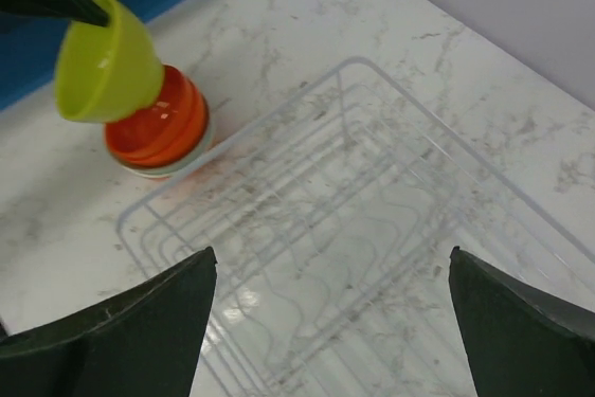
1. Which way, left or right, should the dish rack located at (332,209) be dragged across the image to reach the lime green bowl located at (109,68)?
left
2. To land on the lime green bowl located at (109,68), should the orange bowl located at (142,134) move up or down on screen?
up
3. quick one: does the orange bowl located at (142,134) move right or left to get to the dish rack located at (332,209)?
right
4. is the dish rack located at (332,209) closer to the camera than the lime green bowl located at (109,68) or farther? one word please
farther
